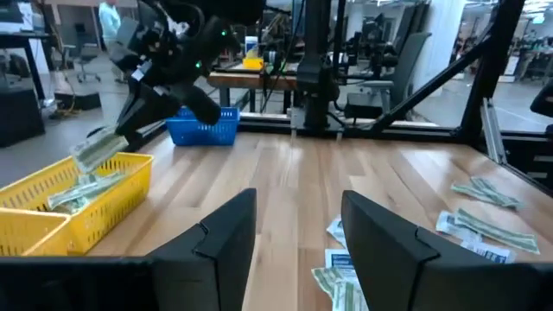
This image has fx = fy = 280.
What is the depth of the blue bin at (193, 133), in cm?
57.2
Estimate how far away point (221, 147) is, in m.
0.605
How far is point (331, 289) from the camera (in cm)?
25.5
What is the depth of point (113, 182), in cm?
36.0
